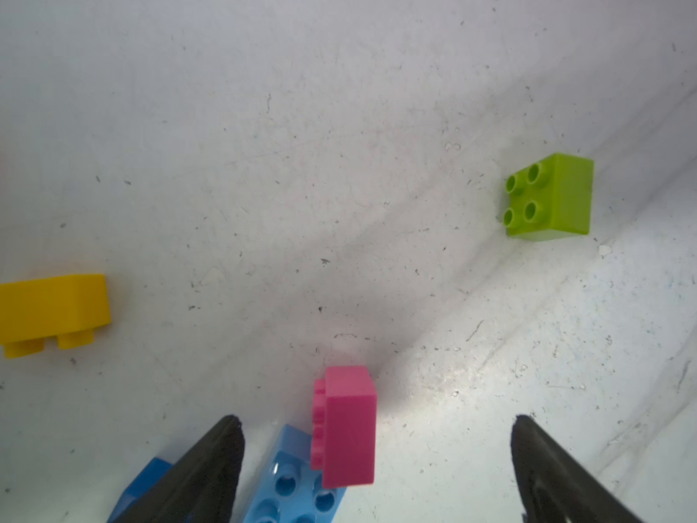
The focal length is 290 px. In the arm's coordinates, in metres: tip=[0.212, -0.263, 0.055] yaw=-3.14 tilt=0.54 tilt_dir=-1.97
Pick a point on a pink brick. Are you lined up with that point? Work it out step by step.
Pink brick: at (344, 409)
Spot straight below the gripper: (367, 411)
Gap right in the picture ≈ -0.008 m
Gap up in the picture ≈ 0.001 m
Picture right, in the arm's axes = (cos(yaw), sin(yaw)) = (cos(-3.14), sin(-3.14)) = (-1.000, -0.002)
Picture up, in the arm's axes = (-sin(yaw), cos(yaw)) = (0.002, -1.000)
Move = gap right * picture right + gap up * picture up = -0.008 * (-1.000, -0.002) + 0.001 * (0.002, -1.000) = (0.008, -0.001) m
Target = tip + move = (0.212, -0.263) + (0.008, -0.001) = (0.220, -0.264) m
Length of the move = sqrt(0.008^2 + (-0.001)^2) = 0.008 m
Lined up (within 0.02 m)? 0.008 < 0.02, so yes
